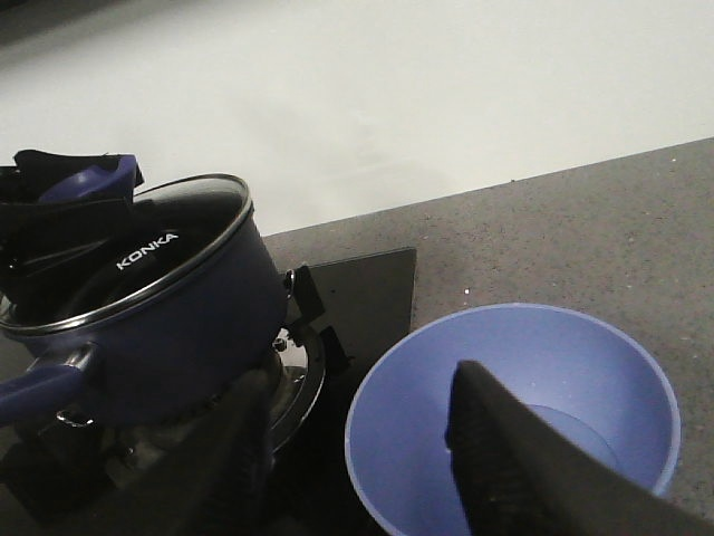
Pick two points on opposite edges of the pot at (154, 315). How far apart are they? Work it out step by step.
True size ≈ 12.5 cm
Edge pixels: (91, 221), (166, 416)
Size in pixels = √((166 - 91)² + (416 - 221)²) = 209 px
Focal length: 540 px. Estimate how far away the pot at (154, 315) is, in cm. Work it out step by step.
Distance = focal length × true size / size in pixels = 540 × 12.5 / 209 = 32.3 cm
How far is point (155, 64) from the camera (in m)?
0.56
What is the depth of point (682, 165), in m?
0.52
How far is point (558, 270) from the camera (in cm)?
44.7
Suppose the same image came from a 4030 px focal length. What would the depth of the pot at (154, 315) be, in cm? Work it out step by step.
Distance = focal length × true size / size in pixels = 4030 × 12.5 / 209 = 241.0 cm
